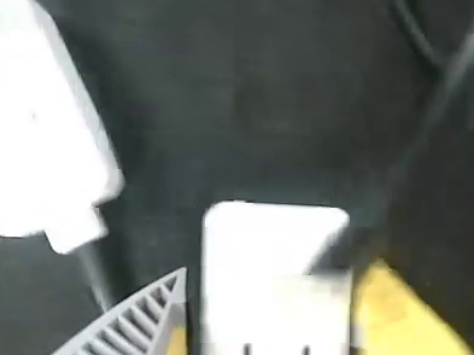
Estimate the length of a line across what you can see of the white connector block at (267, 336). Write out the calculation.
Real span ≈ 2.9 cm
Opposite edges: (203, 336), (347, 336)
Span in the image = 347 - 203 = 144 px
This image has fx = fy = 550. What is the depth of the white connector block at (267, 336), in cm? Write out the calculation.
Distance from the camera = focal length · real span / span in the image = 550 · 2.9 / 144 = 11.1 cm
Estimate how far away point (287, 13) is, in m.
0.130
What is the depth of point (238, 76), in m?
0.131
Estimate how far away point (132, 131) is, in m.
0.132
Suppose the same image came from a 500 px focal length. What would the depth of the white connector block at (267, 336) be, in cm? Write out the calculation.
Distance from the camera = focal length · real span / span in the image = 500 · 2.9 / 144 = 10.1 cm
